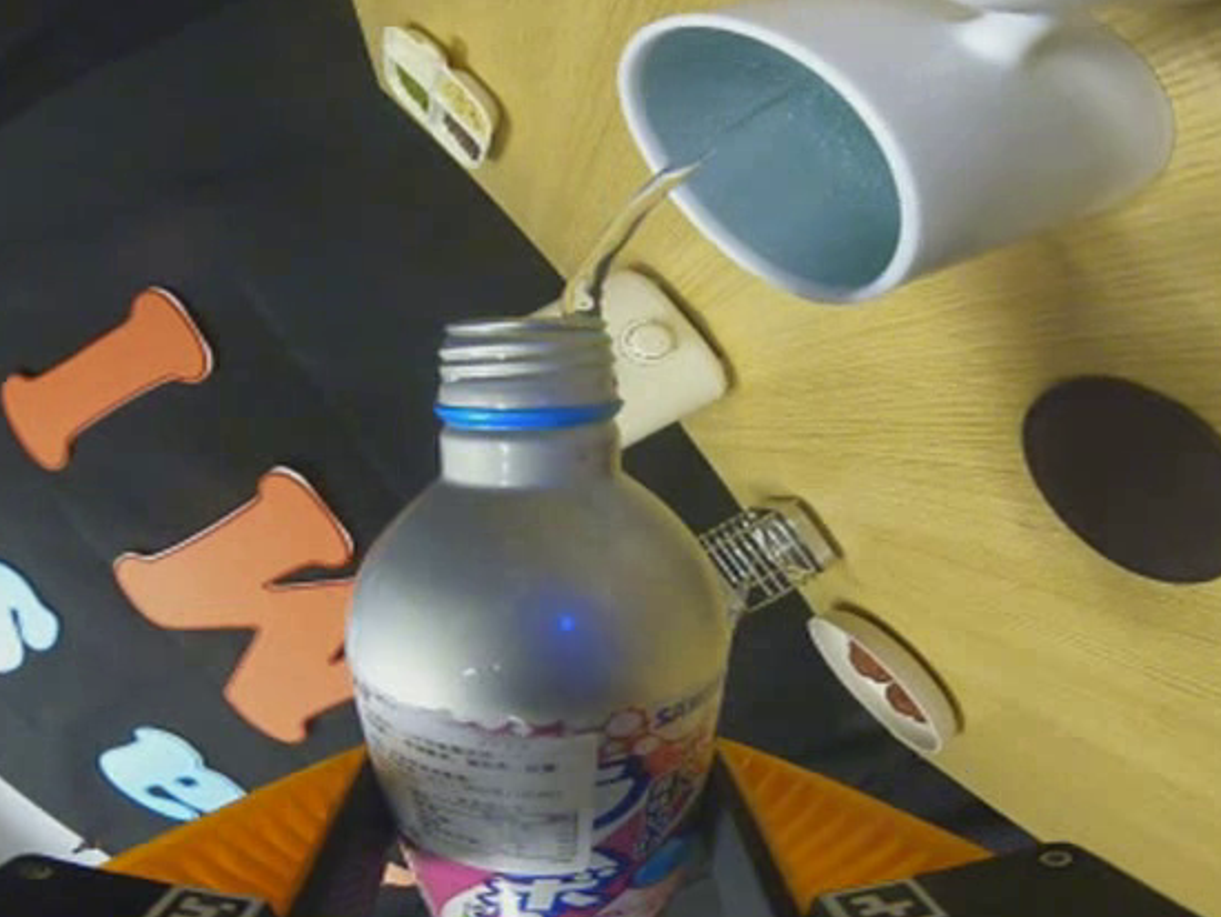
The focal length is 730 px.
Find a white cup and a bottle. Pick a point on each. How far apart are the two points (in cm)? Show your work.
White cup: at (962, 123), depth ≈ 7.7 cm
Bottle: at (538, 611), depth ≈ 9.2 cm
Difference across the image ≈ 10.0 cm
Depth difference = 9.2 - 7.7 = 1.5 cm
Straight-line distance = √(difference across the image² + depth difference²) = √(10.0² + 1.5²) = 10.1 cm
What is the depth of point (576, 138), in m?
0.345
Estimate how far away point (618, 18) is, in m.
0.221
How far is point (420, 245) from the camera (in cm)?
69.7
